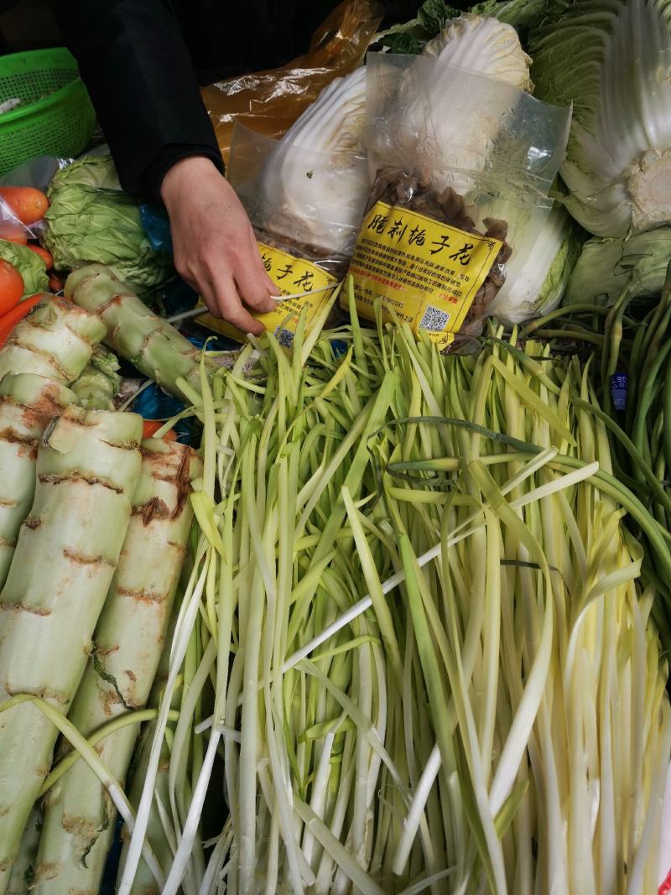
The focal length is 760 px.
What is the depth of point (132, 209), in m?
0.846
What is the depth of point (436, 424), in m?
0.613
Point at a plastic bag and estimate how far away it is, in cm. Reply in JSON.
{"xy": [449, 194], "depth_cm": 71.6}
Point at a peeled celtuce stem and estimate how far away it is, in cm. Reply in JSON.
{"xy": [135, 329], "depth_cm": 69.5}
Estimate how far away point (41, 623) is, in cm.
50.9
